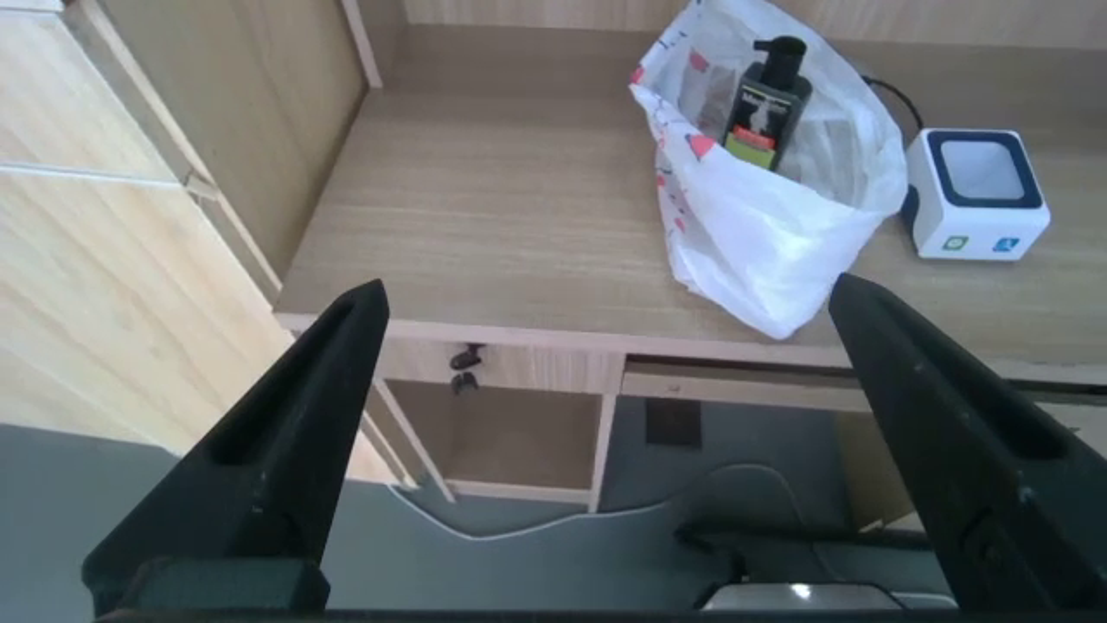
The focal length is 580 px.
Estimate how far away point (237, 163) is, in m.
0.48
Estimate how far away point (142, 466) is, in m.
1.16
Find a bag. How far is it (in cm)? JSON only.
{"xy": [767, 232], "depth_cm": 42.0}
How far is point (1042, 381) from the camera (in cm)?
51.7
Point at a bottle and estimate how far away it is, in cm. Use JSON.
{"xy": [774, 89], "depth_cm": 50.6}
